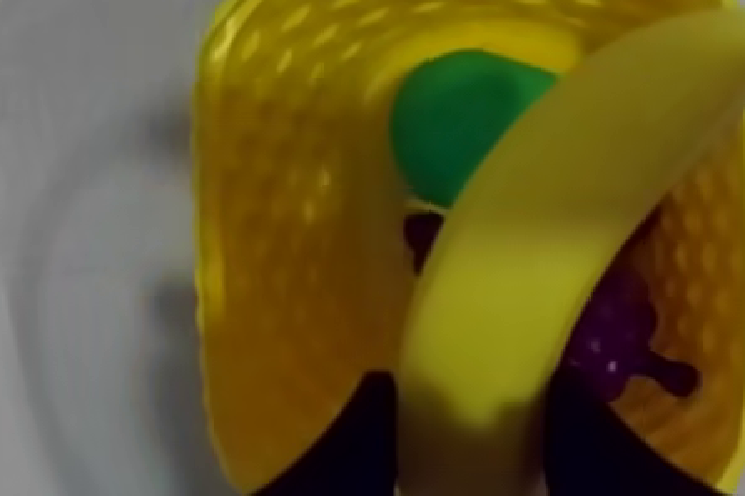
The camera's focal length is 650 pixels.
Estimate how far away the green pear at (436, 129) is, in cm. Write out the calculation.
Real size ≈ 6.4 cm
Endpoints: (400, 173), (499, 55)
Size in the image = sqrt((499 - 400)^2 + (173 - 55)^2) = 154 px
Depth = focal length * real size / size in the image = 650 * 6.4 / 154 = 27.0 cm
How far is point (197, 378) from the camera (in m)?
0.327
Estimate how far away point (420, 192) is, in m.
0.271
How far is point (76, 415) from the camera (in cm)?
34.2
